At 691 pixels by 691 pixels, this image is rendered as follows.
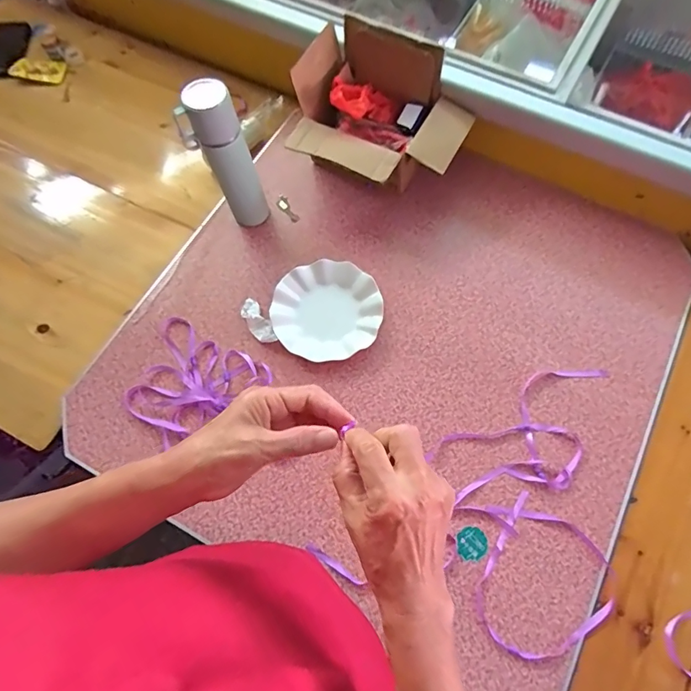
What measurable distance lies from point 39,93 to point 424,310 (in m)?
1.021

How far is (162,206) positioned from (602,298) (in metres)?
0.881

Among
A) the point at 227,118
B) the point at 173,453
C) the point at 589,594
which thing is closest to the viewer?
the point at 173,453

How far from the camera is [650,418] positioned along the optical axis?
64.6 centimetres

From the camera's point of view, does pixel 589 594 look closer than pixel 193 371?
Yes

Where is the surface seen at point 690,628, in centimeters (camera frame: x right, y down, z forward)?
(46.1, 37.9, 53.1)

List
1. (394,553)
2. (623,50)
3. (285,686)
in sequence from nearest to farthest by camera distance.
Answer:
(285,686) < (394,553) < (623,50)

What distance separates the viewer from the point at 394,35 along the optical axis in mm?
741

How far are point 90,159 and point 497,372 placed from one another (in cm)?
96.7

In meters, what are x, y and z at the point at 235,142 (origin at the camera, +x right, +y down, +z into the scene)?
(-0.162, -0.301, 0.684)

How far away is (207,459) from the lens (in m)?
0.322

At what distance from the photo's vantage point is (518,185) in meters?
0.826

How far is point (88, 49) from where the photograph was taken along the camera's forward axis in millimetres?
1088

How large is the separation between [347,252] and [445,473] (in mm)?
421

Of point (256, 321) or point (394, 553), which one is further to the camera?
point (256, 321)

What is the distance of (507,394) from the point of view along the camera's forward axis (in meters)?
0.679

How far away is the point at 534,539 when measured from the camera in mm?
592

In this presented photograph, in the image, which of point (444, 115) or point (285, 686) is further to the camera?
point (444, 115)

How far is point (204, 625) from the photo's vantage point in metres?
0.280

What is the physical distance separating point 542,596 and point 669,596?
0.176 m

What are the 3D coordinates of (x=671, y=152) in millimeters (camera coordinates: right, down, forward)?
(549, -323, 718)

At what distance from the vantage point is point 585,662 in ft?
1.756

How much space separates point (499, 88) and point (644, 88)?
623 millimetres
